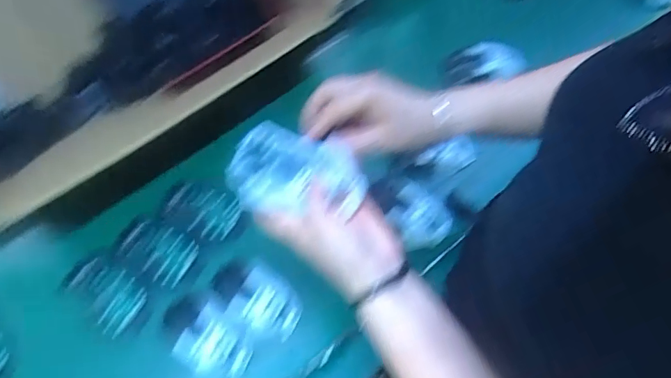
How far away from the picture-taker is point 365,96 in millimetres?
427

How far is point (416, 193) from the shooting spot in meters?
0.637

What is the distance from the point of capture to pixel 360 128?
0.424 m

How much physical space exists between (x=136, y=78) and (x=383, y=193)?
38.9 centimetres

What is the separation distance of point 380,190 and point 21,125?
0.465m

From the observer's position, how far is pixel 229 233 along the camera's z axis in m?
0.636

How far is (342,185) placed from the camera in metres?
0.424

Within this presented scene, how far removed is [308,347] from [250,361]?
69mm

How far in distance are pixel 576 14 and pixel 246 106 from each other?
595mm

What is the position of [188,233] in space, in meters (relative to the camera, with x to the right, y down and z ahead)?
(-0.193, 0.058, 0.629)

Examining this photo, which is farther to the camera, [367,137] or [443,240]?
[443,240]

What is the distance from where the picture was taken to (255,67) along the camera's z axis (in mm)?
623

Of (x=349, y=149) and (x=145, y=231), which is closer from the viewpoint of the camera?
(x=349, y=149)

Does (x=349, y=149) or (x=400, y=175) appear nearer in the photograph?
(x=349, y=149)

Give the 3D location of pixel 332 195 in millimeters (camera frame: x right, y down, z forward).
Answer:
(-3, 6, 422)

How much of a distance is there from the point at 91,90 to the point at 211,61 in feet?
0.664

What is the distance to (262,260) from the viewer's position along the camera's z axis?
2.059 ft

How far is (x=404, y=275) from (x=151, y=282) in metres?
0.377

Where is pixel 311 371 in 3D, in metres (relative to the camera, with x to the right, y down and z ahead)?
(-0.028, 0.216, 0.568)

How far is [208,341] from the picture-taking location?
560 millimetres

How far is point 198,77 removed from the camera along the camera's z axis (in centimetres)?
63.4
